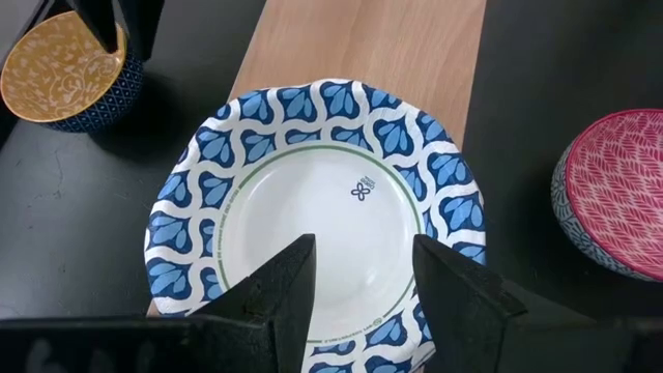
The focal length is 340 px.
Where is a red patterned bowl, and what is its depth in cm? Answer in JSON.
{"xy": [622, 197], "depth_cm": 26.5}
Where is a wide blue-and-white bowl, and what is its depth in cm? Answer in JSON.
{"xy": [322, 219], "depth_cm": 22.1}
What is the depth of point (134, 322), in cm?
3.5
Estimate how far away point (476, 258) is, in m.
0.165
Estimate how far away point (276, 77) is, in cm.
28.5
